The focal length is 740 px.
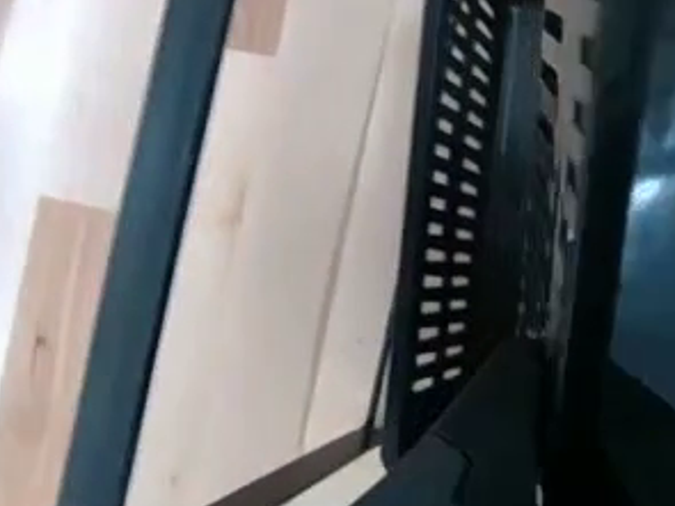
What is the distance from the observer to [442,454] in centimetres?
6.8

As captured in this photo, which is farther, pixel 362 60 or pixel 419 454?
pixel 362 60

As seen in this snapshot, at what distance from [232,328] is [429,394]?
119 mm

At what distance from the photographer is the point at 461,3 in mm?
204

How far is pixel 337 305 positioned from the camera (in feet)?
0.957

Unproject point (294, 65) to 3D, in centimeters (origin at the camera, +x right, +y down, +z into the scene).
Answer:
(-1.6, -7.5, 29.9)

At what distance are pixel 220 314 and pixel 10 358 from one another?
9.5cm

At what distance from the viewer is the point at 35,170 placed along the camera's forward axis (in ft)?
1.093

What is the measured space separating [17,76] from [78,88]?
0.097 feet

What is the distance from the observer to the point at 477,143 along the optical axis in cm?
22.7

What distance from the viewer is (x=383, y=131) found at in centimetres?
28.8

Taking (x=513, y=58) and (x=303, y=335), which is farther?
(x=303, y=335)

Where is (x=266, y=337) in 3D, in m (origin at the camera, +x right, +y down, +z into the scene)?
(-0.026, 0.033, 0.301)

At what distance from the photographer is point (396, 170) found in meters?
0.286

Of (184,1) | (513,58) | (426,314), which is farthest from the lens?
(513,58)

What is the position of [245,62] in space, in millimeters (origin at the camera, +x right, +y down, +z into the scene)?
(-35, -76, 305)

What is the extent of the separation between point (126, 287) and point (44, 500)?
252 millimetres

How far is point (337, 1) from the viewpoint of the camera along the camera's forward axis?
294mm

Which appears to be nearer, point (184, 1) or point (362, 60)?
point (184, 1)

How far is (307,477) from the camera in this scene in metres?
0.191

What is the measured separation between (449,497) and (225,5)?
0.265 ft

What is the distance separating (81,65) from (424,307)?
201mm

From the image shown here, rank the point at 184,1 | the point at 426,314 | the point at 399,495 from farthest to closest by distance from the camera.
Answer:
the point at 426,314 → the point at 184,1 → the point at 399,495
